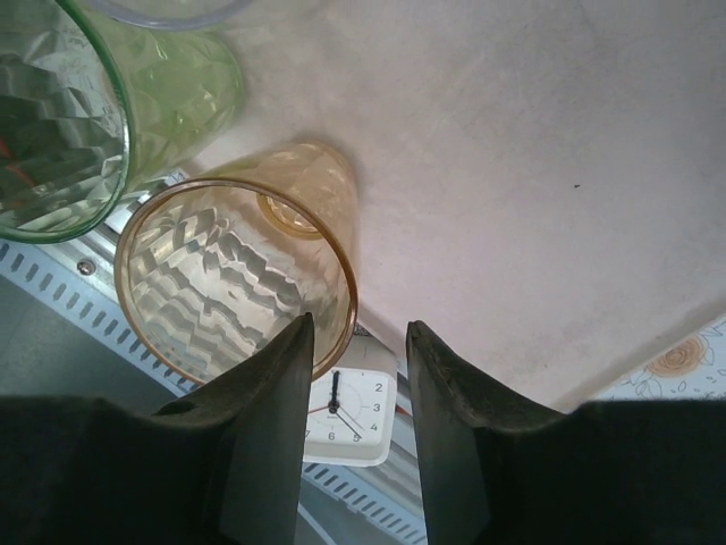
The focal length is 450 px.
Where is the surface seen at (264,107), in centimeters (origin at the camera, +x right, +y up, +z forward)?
(-5.8, 9.4, 25.6)

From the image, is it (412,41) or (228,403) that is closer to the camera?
(228,403)

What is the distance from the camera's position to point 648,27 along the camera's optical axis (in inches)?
8.90

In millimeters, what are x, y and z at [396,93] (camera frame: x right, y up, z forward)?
(17, 99, 248)

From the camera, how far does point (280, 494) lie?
90mm

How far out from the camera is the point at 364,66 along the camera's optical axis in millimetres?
243

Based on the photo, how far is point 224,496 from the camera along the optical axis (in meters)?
0.060

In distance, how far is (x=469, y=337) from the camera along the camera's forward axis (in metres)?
0.313

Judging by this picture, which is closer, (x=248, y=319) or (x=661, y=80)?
(x=248, y=319)

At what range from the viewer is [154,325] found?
6.27 inches

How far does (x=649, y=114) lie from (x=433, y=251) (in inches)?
5.57

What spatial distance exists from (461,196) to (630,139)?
0.323ft

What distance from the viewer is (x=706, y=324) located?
0.955ft

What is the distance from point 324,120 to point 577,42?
14.1 cm

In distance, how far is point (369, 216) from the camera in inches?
11.00

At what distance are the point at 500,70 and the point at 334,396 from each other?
0.227 metres

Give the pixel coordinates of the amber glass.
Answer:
[233,273]

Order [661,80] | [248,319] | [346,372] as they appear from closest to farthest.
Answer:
[248,319]
[661,80]
[346,372]
